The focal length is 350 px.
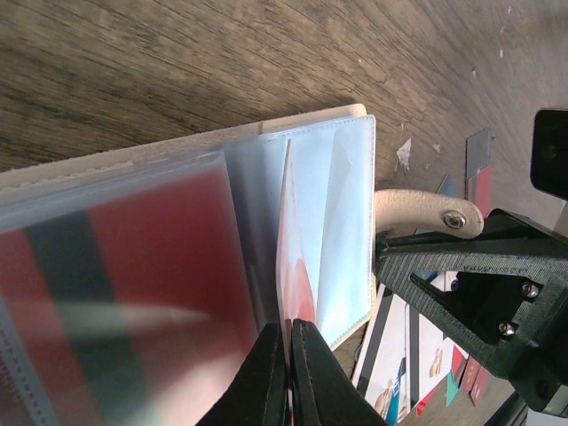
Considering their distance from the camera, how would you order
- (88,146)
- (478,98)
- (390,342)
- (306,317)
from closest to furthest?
(88,146) → (306,317) → (390,342) → (478,98)

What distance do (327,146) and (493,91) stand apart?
0.222 meters

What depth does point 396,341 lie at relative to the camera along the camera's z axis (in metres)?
0.207

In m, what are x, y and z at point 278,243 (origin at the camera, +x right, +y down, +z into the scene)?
(-0.003, 0.009, 0.113)

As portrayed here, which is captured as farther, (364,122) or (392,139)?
(392,139)

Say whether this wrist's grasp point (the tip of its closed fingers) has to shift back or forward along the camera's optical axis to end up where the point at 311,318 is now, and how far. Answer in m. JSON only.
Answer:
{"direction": "forward", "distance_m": 0.039}

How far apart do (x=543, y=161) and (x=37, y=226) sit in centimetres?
21.0

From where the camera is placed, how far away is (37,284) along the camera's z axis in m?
0.072

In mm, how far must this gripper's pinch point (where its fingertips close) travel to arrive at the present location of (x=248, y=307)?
24

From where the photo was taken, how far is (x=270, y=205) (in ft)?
0.376

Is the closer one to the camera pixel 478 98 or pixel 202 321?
pixel 202 321

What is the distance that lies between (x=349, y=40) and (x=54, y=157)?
11.6cm

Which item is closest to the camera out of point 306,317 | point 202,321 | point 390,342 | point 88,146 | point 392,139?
point 88,146

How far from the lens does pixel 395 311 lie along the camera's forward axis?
20.1cm

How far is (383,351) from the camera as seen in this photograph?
0.648ft

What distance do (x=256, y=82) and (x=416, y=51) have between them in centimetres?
11.3

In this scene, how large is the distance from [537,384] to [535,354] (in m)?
0.012

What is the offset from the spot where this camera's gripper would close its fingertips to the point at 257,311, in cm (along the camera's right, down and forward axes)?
(-1.1, -0.2, 2.3)

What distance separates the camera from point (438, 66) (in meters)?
0.201

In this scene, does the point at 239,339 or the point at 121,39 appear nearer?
the point at 121,39

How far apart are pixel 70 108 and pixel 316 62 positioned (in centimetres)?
8.6

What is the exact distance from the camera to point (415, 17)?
0.576 feet

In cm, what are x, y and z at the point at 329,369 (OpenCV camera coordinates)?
(0.8, 2.9, 6.6)

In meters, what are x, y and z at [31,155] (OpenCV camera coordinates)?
(-0.054, -0.013, 0.072)

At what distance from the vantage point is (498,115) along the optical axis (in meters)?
0.295

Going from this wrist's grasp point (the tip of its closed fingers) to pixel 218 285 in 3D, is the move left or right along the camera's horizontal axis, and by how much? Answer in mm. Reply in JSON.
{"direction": "left", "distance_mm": 21}

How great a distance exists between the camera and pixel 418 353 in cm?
23.2
